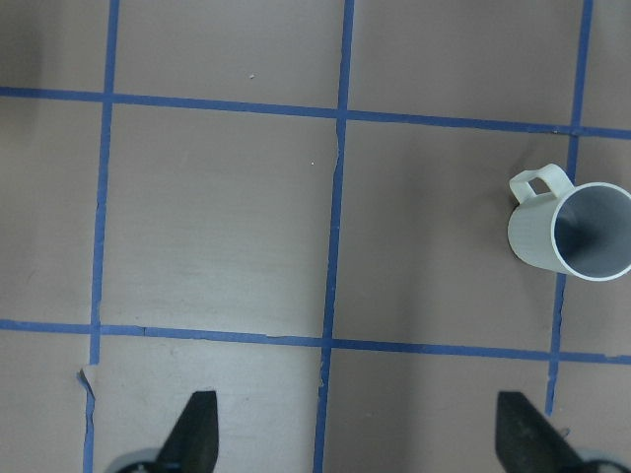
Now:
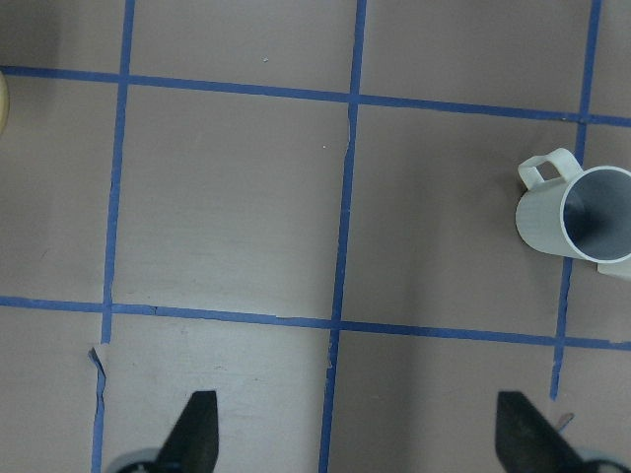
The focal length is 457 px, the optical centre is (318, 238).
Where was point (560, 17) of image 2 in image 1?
[550, 27]
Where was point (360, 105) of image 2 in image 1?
[348, 121]
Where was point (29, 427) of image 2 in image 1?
[18, 450]
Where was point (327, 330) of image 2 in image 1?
[319, 348]
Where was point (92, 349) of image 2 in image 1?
[80, 371]
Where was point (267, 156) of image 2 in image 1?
[255, 173]
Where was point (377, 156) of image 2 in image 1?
[366, 171]
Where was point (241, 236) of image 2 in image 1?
[229, 254]
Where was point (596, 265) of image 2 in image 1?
[588, 281]
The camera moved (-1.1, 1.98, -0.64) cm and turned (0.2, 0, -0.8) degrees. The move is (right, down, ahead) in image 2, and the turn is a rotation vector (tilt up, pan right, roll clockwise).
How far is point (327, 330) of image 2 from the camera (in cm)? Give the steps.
Match in image 1: (319, 348)
Lens distortion: small
Without the rotation = (319, 348) rotated by (-0.2, 0, 0.8) degrees = (317, 350)
Disparity in y = 350 - 330 = 20 px
Pixels from centre = 350 - 238 = 112 px
Depth = (focal length * move down - pixels from centre * move ahead) / disparity = (457 * 1.98 - 112 * (-0.64)) / 20 = (904.86 - (-71.68)) / 20 = 976.54 / 20 = 48.8 cm
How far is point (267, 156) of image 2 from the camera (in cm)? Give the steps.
Match in image 1: (255, 173)
Lens distortion: small
Without the rotation = (255, 173) rotated by (-0.2, 0, 0.8) degrees = (256, 174)
Disparity in y = 174 - 156 = 18 px
Pixels from centre = 174 - 238 = -64 px
Depth = (focal length * move down - pixels from centre * move ahead) / disparity = (457 * 1.98 - (-64) * (-0.64)) / 18 = (904.86 - 40.96) / 18 = 863.9 / 18 = 48.0 cm
